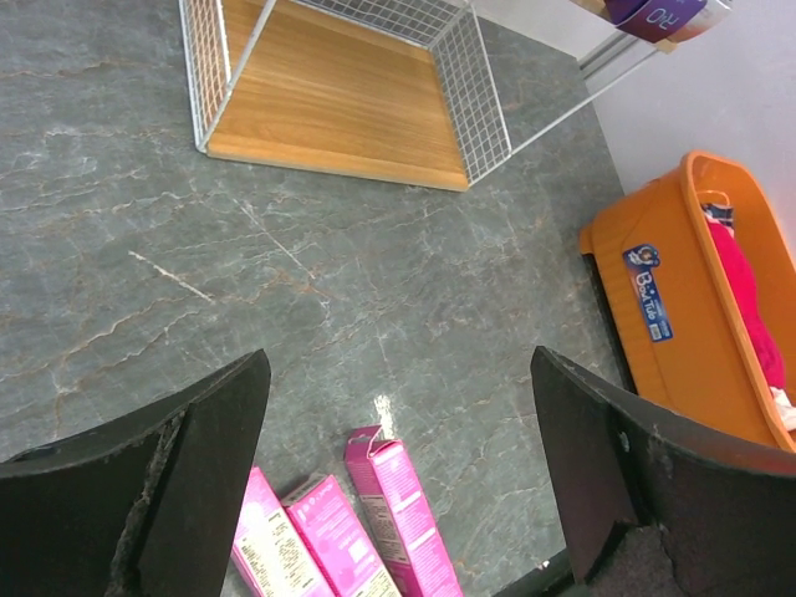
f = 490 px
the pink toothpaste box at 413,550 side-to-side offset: Right 8 mm
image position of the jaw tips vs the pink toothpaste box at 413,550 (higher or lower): Higher
